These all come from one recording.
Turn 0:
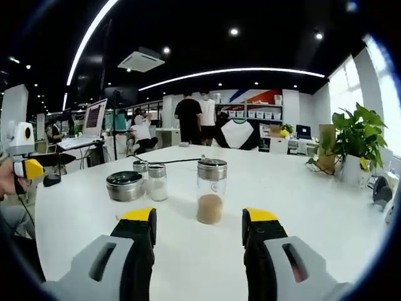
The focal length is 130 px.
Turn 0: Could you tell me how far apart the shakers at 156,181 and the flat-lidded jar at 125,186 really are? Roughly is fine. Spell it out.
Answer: one hundred sixty-two millimetres
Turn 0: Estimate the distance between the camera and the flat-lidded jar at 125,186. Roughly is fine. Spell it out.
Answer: one hundred thirty-one millimetres
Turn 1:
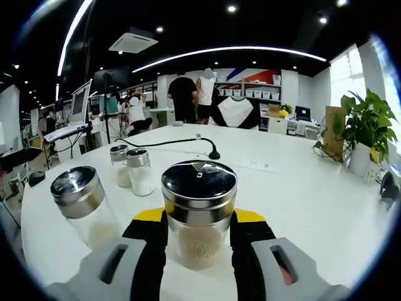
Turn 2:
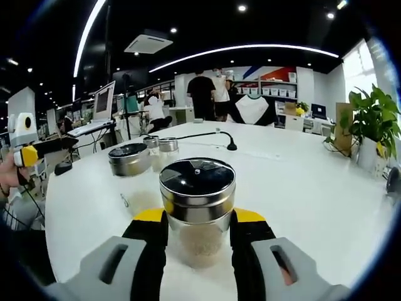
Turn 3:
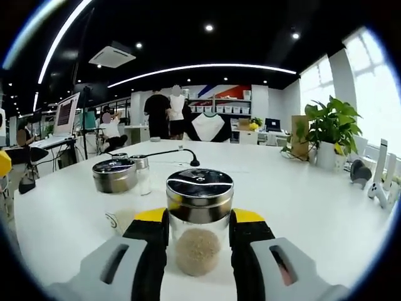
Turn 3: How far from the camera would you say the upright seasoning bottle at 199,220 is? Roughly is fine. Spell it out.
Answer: eighty-one millimetres
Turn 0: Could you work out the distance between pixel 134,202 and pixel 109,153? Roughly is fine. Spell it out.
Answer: two thousand fifty-seven millimetres
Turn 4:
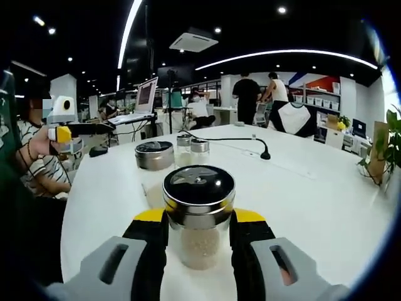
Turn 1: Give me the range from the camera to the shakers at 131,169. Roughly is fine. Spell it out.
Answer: two hundred twelve millimetres
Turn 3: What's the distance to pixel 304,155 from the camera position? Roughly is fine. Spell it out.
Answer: five hundred fifty-three millimetres
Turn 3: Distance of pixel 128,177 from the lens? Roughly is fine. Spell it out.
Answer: one hundred eighteen millimetres
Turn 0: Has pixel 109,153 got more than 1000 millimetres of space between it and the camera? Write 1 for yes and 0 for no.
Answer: 1
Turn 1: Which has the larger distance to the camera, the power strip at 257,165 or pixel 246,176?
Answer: the power strip at 257,165
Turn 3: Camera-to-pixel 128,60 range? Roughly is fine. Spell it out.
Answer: two thousand three hundred thirty-three millimetres
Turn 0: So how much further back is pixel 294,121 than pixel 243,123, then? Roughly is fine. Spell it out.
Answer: two thousand four hundred twenty-five millimetres
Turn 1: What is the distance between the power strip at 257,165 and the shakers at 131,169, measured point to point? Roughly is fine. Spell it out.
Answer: three hundred thirty millimetres
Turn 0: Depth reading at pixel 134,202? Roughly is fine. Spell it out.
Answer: one hundred thirty-seven millimetres
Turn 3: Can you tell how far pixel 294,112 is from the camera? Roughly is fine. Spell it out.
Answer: three thousand two hundred seventeen millimetres
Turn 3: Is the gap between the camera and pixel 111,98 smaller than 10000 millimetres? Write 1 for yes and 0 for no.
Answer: 1
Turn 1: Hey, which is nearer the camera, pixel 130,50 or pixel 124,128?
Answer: pixel 124,128
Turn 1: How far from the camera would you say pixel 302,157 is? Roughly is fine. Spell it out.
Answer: four hundred fourteen millimetres
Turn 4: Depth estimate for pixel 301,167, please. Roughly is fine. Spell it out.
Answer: three hundred thirty-three millimetres
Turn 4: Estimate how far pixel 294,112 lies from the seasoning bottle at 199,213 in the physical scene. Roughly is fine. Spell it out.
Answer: one thousand two hundred nineteen millimetres
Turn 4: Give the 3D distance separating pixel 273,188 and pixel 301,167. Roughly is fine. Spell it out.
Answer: one hundred seventy-eight millimetres
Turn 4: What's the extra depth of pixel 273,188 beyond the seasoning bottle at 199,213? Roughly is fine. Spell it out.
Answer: one hundred eighty-five millimetres
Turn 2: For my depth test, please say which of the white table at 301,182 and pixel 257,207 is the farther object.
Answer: the white table at 301,182
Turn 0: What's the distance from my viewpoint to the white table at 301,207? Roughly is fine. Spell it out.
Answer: two hundred forty-two millimetres
